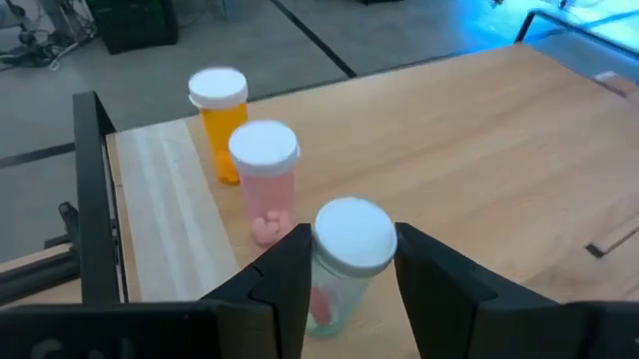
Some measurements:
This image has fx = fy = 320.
Question: Treating the image as a 2D array with row 0 at the bottom, is the small pink medicine bottle at <263, 143> in a higher-numbered row than the orange bottle at <218, 89>?
Answer: no

Question: If a push sent the orange bottle at <218, 89> sliding away from the white cap at <353, 228>, which direction would it head from the camera's viewpoint, left or right?
Answer: left

Question: Treating the picture as a map oriented with north at the top, which is further south: the small pink medicine bottle at <263, 143> or the white cap at <353, 228>?
Answer: the white cap

Question: Would the orange bottle at <218, 89> take up less of the picture if it were relocated to the white cap at <353, 228>'s position?
Answer: no

Question: If the white cap at <353, 228> and the orange bottle at <218, 89> were packed in a box in reverse order from how the photo shows them, which side would the orange bottle at <218, 89> be on, left or right?
Answer: right

